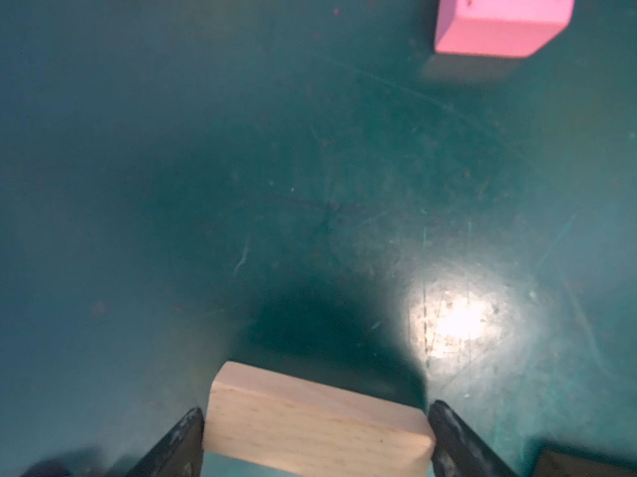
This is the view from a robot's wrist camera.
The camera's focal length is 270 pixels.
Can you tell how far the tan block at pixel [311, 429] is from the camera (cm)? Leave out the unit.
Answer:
7.8
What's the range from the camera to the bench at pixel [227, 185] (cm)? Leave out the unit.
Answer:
9.1
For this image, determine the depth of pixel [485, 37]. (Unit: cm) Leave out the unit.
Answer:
7.7
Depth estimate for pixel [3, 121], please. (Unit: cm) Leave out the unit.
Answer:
9.1
